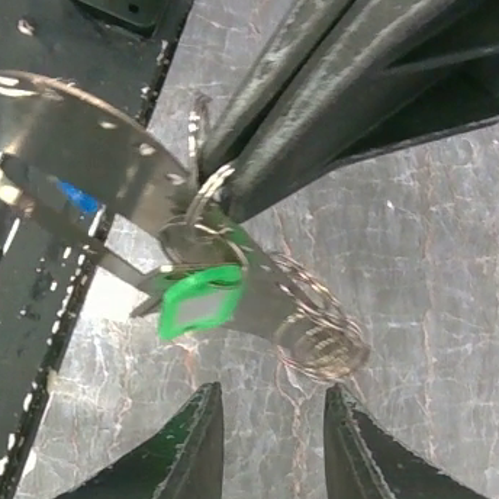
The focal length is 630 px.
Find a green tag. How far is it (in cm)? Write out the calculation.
Position in the image: (199, 300)
Opposite edges: (160, 311), (242, 290)
Size in the image = √((242 − 160)² + (311 − 290)²) = 85 px
Actual size ≈ 1.9 cm
Depth = focal length × actual size ÷ size in the image = 630 × 1.9 ÷ 85 = 14.1 cm
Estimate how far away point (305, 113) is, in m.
0.110
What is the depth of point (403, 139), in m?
0.142
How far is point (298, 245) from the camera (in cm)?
38.4
